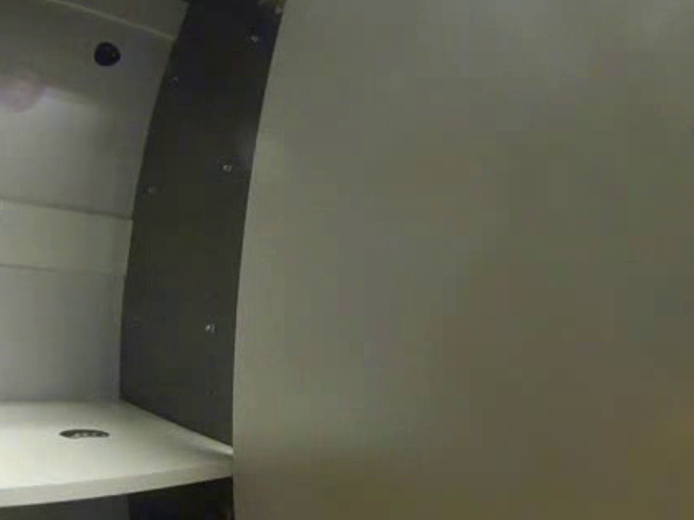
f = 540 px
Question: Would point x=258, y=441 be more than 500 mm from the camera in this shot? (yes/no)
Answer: No

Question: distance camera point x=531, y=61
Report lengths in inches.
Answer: I'd say 10.4 in.

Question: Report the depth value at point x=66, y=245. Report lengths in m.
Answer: 0.551 m, roughly.

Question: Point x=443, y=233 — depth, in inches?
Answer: About 11.4 in from the camera.

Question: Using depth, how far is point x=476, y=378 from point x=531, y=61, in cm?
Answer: Close to 20.1 cm.

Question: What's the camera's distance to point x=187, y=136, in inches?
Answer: It's roughly 21.3 in from the lens.

